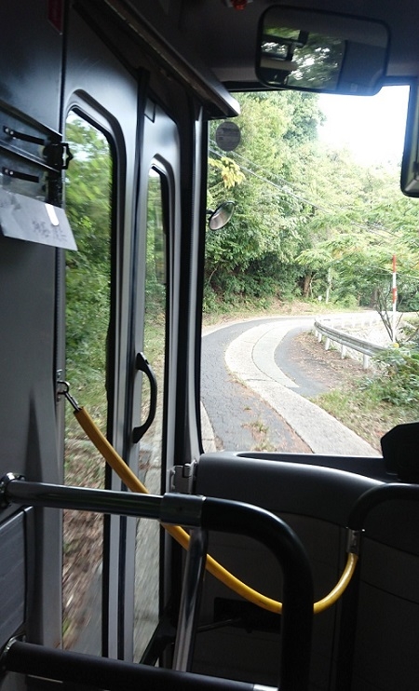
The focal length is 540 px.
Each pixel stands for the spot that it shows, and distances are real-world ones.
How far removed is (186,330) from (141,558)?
40.6 inches

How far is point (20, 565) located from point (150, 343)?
48.7 inches

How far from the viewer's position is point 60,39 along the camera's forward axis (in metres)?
1.21

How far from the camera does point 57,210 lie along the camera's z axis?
1188mm

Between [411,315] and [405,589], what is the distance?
108 cm

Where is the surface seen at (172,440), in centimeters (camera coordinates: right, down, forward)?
(-18, 46, 263)

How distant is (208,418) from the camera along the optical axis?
9.16 feet

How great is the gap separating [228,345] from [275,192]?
770mm

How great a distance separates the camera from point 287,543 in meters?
0.79

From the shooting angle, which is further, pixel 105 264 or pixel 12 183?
pixel 105 264

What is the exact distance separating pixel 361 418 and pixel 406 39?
1.57 m

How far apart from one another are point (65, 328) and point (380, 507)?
1335 millimetres

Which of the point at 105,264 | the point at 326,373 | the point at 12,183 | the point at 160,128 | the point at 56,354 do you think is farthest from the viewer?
the point at 326,373

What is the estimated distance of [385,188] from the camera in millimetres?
2262

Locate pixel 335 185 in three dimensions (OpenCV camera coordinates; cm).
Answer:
(53, -67, 227)

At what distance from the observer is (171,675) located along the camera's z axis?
830 mm

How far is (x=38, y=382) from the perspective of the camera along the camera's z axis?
1176mm

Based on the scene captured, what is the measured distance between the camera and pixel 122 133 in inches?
67.4

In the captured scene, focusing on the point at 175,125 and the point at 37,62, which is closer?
the point at 37,62

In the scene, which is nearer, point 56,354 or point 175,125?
point 56,354

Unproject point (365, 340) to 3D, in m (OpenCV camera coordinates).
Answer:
(0.69, -0.02, 2.39)

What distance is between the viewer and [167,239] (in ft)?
7.93

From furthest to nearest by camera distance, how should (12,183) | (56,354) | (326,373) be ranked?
1. (326,373)
2. (56,354)
3. (12,183)
